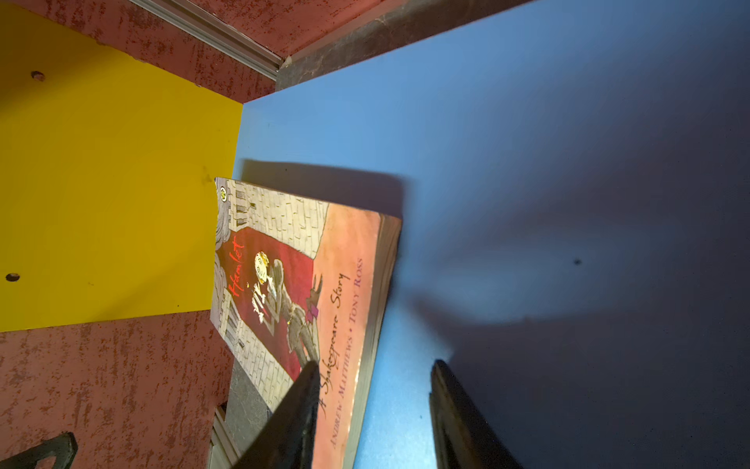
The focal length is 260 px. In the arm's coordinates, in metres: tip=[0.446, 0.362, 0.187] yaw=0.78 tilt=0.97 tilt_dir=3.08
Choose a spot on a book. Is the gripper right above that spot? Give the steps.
Book: at (306, 258)
Spot straight below the gripper: (406, 364)
Gap right in the picture ≈ -0.053 m
Gap up in the picture ≈ 0.044 m
Picture right, in the arm's axes = (cos(yaw), sin(yaw)) = (cos(0.78), sin(0.78)) = (0.711, 0.703)
Picture up, in the arm's axes = (-sin(yaw), cos(yaw)) = (-0.703, 0.711)
Move = gap right × picture right + gap up × picture up = -0.053 × (0.711, 0.703) + 0.044 × (-0.703, 0.711) = (-0.069, -0.006) m
Target = tip + move = (0.446, 0.362) + (-0.069, -0.006) = (0.377, 0.356) m
Length of the move = √((-0.069)² + (-0.006)²) = 0.069 m
Lined up (within 0.02 m)? 0.069 ≥ 0.02, so no
